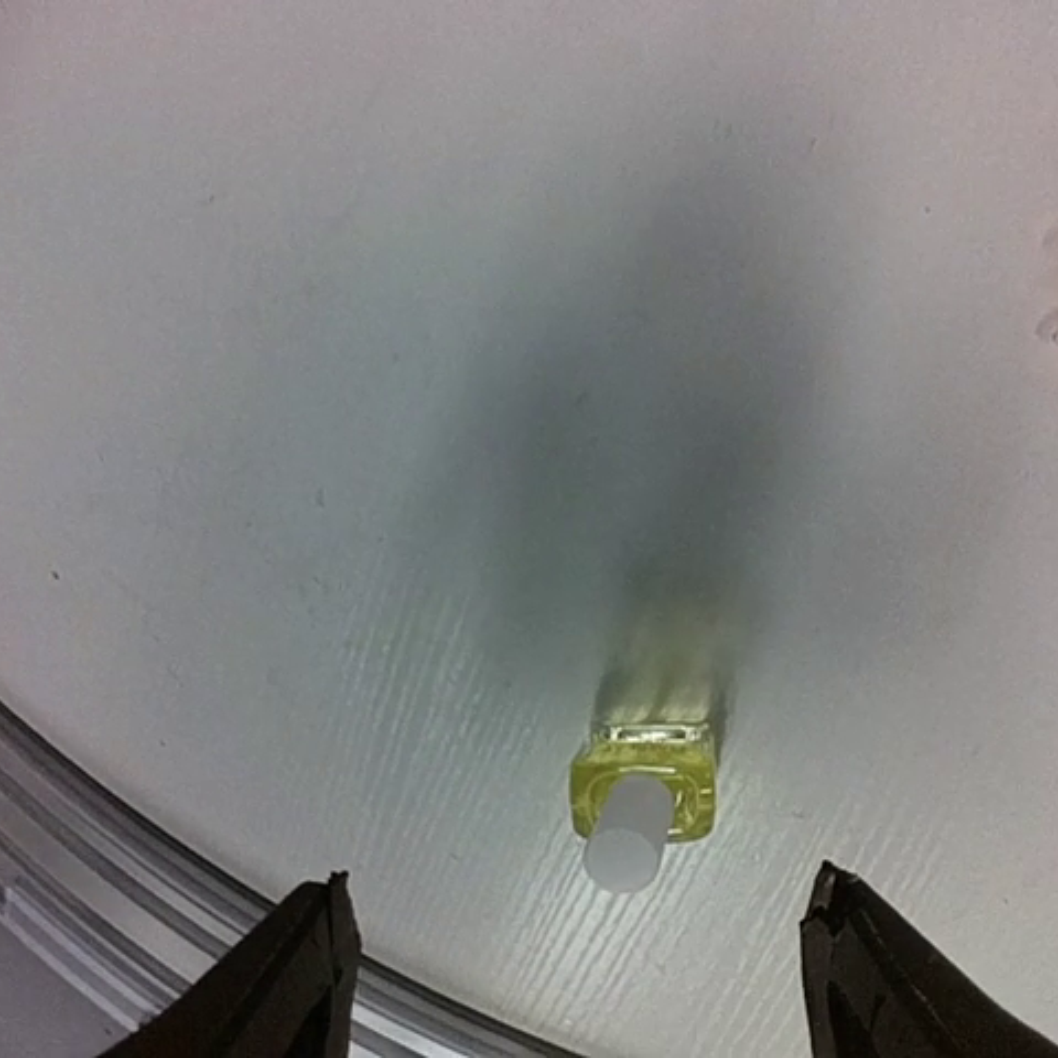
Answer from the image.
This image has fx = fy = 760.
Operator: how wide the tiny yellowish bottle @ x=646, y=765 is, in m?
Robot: 0.032 m
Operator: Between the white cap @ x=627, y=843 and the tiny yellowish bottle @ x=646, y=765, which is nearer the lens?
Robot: The white cap
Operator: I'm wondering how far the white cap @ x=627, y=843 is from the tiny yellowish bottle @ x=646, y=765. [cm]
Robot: 3.4 cm
